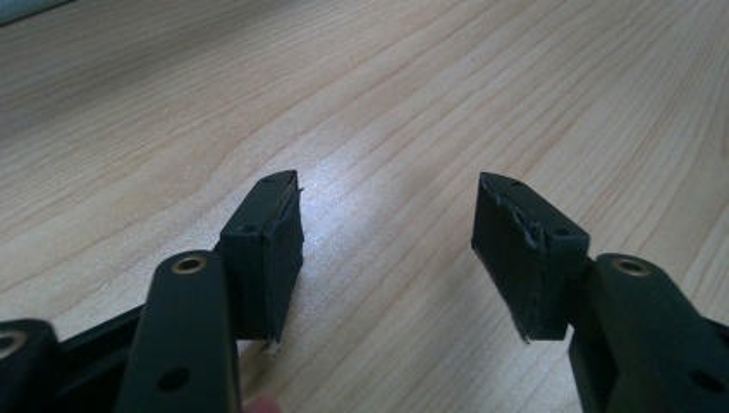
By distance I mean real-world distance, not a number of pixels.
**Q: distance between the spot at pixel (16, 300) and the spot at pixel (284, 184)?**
3.0 in

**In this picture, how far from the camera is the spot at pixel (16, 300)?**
3.7 in

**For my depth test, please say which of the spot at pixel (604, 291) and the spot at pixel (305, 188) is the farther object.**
the spot at pixel (305, 188)

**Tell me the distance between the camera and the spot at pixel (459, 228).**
5.0 in

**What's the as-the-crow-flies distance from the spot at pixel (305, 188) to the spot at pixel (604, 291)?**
3.4 in

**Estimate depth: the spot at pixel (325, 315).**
4.2 in

